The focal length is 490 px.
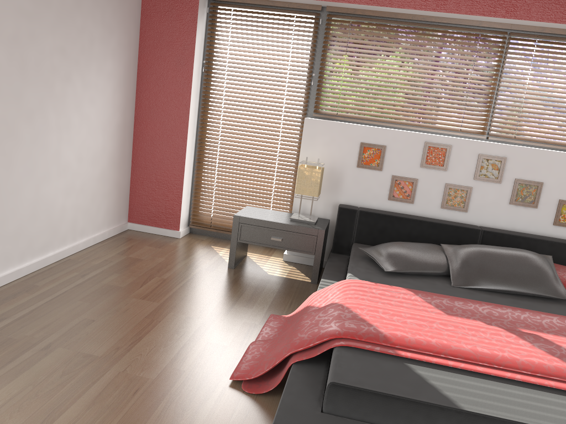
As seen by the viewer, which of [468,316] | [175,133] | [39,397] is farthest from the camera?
[175,133]

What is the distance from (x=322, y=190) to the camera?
3987 mm

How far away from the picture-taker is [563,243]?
355 cm

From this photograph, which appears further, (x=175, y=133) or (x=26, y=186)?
(x=175, y=133)

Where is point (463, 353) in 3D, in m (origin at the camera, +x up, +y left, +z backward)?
(-0.59, -0.76, -2.06)

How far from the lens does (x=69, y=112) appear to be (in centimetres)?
336

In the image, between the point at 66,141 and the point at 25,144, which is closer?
the point at 25,144

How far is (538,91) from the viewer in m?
3.87

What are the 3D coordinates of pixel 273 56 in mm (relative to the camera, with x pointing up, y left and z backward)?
(1336, 83, -4194)

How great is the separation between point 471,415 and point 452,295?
1.25 m

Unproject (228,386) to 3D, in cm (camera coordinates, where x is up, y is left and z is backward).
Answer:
(-79, 25, -223)

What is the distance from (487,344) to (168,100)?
316 cm

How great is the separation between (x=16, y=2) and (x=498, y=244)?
350 centimetres

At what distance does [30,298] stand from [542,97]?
12.9 feet

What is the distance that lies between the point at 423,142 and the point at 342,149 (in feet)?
2.03

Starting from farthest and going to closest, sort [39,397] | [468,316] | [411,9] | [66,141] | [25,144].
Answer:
1. [411,9]
2. [66,141]
3. [25,144]
4. [468,316]
5. [39,397]

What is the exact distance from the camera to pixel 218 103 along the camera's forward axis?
4.29 m

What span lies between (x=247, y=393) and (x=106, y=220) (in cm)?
242

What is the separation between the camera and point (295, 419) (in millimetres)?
1747

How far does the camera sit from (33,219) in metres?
3.17

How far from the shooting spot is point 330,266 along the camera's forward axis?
11.6 feet

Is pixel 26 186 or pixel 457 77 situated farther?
pixel 457 77

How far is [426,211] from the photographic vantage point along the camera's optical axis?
3.86 metres
